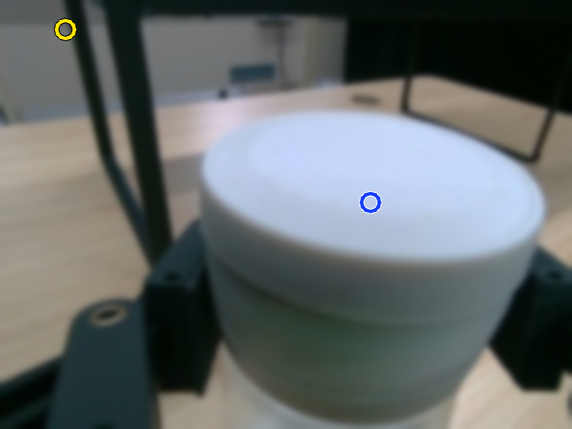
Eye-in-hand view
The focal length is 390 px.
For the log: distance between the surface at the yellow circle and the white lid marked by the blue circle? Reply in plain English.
Around 58.1 inches.

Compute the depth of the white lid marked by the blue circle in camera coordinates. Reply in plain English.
2.4 inches or so.

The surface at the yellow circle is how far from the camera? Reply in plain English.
I'd estimate 48.2 inches.

